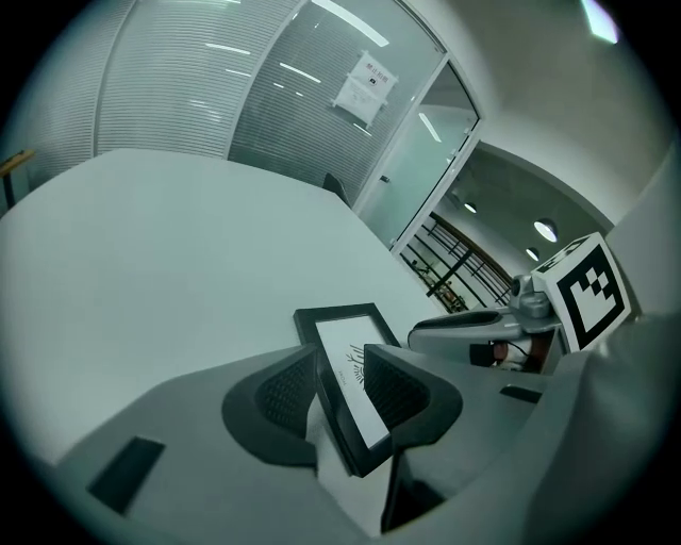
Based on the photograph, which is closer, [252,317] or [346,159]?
[252,317]

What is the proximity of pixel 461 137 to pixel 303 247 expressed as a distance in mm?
2444

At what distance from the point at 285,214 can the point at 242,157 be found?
0.972 metres

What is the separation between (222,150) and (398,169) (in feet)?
7.345

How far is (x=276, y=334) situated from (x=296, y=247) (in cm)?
16.1

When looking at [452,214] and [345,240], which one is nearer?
[345,240]

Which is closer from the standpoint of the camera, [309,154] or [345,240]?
[345,240]

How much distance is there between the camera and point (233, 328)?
127 millimetres

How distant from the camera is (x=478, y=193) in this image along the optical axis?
4.540 metres

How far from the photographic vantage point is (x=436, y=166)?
168.6 centimetres

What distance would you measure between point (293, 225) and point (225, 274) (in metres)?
0.190

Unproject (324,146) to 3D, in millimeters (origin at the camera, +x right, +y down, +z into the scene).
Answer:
(-136, -907, 1014)

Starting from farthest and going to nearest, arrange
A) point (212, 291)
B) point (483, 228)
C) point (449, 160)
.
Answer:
point (483, 228) → point (449, 160) → point (212, 291)

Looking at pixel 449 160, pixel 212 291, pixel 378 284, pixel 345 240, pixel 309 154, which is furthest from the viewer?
pixel 449 160

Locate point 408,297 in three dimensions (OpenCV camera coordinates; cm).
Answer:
(13.7, 5.9, 32.0)

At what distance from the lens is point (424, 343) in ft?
0.453

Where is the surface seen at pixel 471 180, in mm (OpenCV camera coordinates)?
(4247, -2927, 4043)

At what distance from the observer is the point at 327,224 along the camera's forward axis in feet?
1.334

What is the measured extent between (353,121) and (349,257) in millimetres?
1230

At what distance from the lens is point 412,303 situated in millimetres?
309

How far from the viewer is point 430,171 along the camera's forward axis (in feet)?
5.790

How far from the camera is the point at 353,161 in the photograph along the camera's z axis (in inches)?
46.42

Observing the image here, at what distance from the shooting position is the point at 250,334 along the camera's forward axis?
0.132 metres
